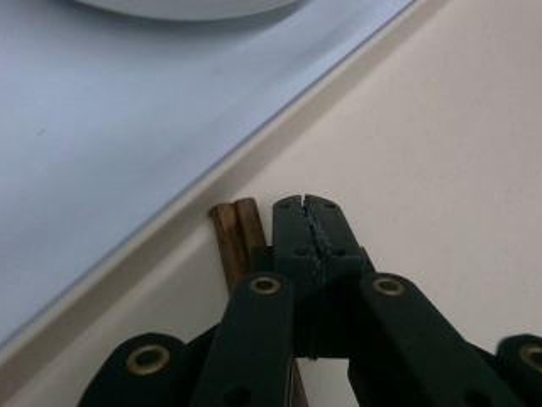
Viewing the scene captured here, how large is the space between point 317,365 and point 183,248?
52 millimetres

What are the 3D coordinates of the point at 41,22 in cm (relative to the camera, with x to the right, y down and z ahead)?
(-8.9, -7.0, 14.2)

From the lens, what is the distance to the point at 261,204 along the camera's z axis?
12.6 cm

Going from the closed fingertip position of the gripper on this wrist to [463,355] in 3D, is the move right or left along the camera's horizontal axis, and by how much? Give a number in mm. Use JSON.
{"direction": "right", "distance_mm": 17}

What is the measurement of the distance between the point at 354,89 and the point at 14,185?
12.9 centimetres

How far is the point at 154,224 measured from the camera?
10.8 cm

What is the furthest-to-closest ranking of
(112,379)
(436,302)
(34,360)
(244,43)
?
(244,43) > (436,302) > (34,360) > (112,379)

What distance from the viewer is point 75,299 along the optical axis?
0.319 ft

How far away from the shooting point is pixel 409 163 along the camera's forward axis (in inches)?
5.64

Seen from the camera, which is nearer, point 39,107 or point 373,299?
point 373,299

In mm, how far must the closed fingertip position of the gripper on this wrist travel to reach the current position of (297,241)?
33

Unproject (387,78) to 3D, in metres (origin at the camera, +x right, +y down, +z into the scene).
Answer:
(0.050, -0.054, 0.159)

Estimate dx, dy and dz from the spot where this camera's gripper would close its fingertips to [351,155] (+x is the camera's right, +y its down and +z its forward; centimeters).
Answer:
(2.1, -2.6, 2.6)

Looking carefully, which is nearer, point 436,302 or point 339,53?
point 436,302

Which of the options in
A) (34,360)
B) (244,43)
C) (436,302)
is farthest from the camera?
(244,43)

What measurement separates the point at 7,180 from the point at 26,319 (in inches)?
1.81

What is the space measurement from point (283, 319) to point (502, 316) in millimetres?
102

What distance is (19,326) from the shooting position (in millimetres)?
99

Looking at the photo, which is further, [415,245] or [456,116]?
[456,116]

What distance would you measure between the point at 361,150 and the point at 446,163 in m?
0.04

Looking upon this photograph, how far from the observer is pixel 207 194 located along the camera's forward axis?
116mm

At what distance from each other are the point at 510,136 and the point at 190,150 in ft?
0.45

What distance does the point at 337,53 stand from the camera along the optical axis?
162mm

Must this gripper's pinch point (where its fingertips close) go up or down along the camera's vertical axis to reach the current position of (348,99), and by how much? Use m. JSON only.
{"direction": "up", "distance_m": 0.050}

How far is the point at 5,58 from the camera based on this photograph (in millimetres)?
133

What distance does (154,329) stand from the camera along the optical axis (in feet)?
0.34

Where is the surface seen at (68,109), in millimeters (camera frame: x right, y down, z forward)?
(-72, -33, 130)
